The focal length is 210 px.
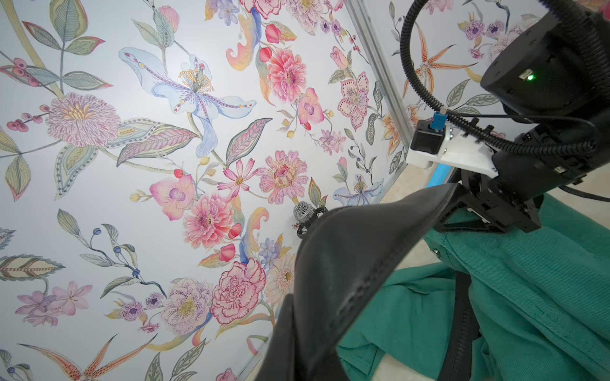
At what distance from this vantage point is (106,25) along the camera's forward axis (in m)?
0.40

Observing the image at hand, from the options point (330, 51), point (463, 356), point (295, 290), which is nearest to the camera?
point (295, 290)

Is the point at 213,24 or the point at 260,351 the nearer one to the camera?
the point at 213,24

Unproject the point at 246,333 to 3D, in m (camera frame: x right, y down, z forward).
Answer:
(-0.146, 0.368, 0.567)

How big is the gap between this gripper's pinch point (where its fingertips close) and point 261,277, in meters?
0.53

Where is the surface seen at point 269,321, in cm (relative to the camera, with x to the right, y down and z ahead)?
(-9.0, 35.6, 59.8)

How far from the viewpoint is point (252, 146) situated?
54.7cm

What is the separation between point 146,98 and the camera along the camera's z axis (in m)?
0.44

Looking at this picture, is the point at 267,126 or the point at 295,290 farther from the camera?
the point at 267,126

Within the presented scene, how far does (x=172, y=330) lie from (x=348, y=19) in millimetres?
933

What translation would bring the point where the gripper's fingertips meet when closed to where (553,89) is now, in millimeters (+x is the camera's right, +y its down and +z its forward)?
(196, -121, 70)

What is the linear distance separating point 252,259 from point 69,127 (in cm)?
43.8

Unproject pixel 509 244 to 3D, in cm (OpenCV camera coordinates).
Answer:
(22.1, 5.9, 22.7)

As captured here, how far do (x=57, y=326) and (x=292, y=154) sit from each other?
0.57m

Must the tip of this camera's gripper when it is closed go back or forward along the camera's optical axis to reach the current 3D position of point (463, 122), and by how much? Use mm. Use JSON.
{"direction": "forward", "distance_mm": 132}

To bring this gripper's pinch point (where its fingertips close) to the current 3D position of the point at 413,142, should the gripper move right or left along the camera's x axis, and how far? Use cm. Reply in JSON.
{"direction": "right", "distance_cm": 13.1}

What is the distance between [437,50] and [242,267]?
2.525ft

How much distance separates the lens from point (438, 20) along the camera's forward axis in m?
0.56

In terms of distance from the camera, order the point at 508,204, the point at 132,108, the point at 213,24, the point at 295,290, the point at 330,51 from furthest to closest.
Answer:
the point at 330,51 → the point at 213,24 → the point at 132,108 → the point at 508,204 → the point at 295,290

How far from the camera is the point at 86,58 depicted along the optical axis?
1.275 feet

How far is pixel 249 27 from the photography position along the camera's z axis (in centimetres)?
52.8

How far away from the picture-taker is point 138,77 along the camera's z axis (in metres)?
0.43

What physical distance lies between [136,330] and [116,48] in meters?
0.53

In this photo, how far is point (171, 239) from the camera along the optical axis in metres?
0.47

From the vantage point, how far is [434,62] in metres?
0.62

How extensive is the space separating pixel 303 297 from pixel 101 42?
0.57m

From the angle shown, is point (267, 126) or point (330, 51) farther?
point (330, 51)
